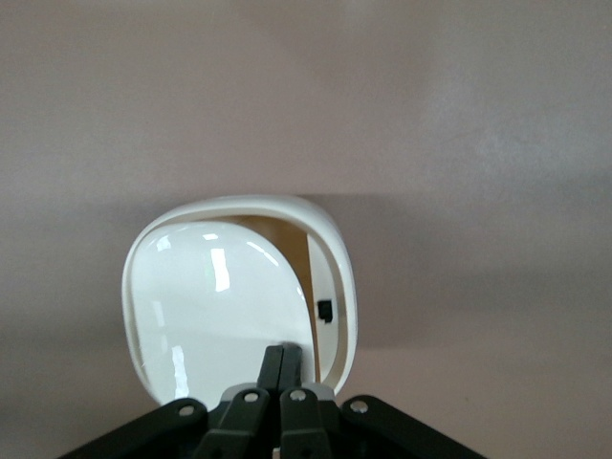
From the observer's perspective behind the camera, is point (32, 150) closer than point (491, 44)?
No

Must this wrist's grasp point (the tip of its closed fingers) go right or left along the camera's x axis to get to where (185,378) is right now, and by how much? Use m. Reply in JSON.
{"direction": "left", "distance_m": 0.059}

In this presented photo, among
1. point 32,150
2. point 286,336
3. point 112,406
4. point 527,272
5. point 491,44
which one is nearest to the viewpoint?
point 286,336

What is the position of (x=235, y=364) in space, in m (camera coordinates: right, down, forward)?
(-0.040, 0.072, 0.195)

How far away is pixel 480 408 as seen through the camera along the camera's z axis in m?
0.335

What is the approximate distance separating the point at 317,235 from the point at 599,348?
29.6cm

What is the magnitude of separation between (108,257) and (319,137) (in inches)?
9.03

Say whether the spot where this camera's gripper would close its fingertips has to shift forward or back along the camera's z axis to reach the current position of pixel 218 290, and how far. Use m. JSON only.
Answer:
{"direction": "forward", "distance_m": 0.036}

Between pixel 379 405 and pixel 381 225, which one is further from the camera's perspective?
pixel 381 225

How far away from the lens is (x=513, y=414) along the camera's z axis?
1.093ft

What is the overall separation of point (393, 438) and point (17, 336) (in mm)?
428

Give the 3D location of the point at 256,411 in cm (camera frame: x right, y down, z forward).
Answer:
(-1.5, 5.1, 10.2)

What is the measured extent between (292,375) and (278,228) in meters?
0.087

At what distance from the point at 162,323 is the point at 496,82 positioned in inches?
11.99

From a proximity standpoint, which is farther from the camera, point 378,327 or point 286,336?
point 378,327

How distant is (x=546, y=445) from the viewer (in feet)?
1.096

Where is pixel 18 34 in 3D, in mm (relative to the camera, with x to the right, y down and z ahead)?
(-261, -175, 328)

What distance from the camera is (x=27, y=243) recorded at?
35.5 cm

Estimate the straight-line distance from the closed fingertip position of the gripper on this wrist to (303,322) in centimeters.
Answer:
3.0

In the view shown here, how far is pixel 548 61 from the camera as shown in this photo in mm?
292

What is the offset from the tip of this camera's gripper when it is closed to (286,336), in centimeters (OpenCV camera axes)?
(-0.2, 0.0, 3.1)

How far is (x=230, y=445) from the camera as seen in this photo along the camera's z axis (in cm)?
8.0

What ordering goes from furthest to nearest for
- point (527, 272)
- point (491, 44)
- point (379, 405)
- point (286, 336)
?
point (527, 272) > point (491, 44) > point (286, 336) > point (379, 405)

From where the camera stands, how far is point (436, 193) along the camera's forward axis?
314 millimetres

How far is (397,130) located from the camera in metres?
0.310

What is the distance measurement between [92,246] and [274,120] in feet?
0.694

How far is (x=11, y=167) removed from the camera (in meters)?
0.346
